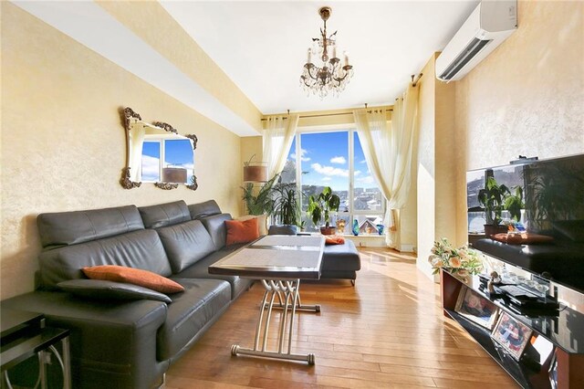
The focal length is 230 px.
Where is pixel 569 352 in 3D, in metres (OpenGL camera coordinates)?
(1.27, -0.72, -1.07)

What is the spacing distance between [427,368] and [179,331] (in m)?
1.64

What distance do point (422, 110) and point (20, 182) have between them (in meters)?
4.32

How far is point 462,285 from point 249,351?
6.52 feet

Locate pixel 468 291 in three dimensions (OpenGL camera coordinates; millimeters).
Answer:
(1577, -868, -2088)

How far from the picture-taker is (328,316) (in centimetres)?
223

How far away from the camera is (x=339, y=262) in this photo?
289 cm

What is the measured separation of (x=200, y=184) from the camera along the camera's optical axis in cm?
361

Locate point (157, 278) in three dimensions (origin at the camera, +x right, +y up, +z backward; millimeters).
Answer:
(-933, -579, -1621)

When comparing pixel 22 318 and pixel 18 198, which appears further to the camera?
pixel 18 198

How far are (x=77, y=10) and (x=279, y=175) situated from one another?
363 centimetres

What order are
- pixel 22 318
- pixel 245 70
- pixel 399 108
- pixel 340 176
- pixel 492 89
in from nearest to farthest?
pixel 22 318, pixel 492 89, pixel 245 70, pixel 399 108, pixel 340 176

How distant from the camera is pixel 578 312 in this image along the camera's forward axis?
138 cm

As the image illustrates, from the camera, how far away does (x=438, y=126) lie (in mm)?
2936

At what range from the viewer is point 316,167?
5129mm

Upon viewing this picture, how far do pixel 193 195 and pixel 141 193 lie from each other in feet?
3.16

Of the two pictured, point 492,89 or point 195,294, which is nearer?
point 195,294

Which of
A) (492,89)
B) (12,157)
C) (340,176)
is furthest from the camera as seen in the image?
(340,176)

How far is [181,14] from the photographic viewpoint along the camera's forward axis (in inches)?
84.4

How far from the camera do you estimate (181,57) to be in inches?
90.0

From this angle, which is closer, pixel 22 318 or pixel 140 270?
pixel 22 318

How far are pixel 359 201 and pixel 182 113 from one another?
364cm

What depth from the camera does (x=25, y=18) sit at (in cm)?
152
